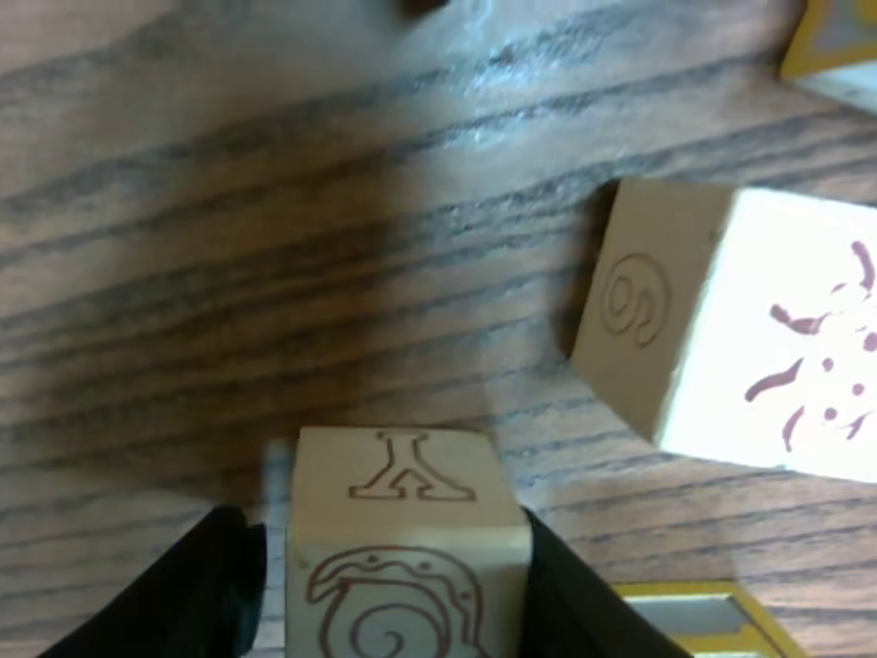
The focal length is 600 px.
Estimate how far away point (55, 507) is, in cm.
10.3
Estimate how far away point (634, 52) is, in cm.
8.4
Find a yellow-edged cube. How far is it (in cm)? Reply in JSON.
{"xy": [689, 613], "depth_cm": 10.2}
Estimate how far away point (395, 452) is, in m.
0.092
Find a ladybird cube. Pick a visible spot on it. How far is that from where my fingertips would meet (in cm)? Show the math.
Where the fingertips would meet: pixel (353, 540), depth ~ 9.5 cm
Ladybird cube: pixel (762, 329), depth ~ 6.4 cm
Ahead = object depth - fingertip depth = 6.4 - 9.5 = -3.1 cm
Right of the fingertips ~ 4.5 cm
Down from the fingertips ~ -3.4 cm
Straight-line distance = sqrt(ahead**2 + right**2 + down**2) = sqrt((-3.1)**2 + 4.5**2 + (-3.4)**2) = 6.4 cm
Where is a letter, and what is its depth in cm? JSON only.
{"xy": [412, 485], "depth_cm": 8.4}
